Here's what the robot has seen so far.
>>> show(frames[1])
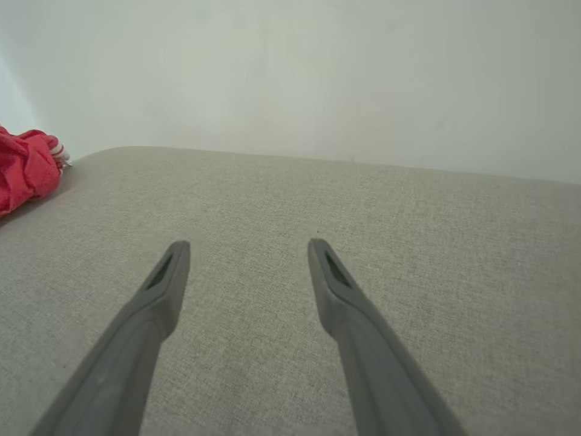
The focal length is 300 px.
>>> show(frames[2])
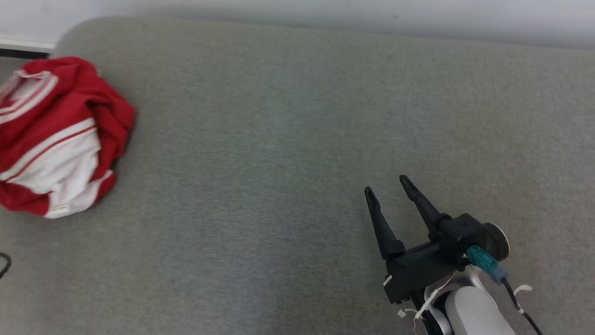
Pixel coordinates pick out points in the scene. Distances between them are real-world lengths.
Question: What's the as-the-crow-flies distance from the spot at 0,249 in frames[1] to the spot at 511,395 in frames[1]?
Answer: 0.413 m.

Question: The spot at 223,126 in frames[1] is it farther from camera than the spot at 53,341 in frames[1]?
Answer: Yes.

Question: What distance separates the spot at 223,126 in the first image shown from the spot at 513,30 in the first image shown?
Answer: 0.449 m.

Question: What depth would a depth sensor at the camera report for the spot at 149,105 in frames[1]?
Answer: 0.646 m.

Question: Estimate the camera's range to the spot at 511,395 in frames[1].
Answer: 0.127 m.

